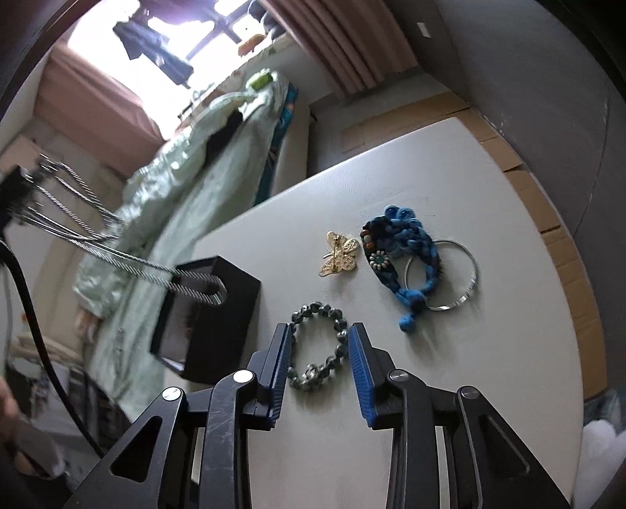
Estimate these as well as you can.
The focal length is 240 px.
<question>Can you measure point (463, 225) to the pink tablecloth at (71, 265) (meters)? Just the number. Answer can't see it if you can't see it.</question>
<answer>can't see it</answer>
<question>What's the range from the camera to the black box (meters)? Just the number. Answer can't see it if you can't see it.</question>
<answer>0.190</answer>
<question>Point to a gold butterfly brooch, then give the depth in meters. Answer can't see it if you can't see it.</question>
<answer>(339, 253), 0.196m</answer>
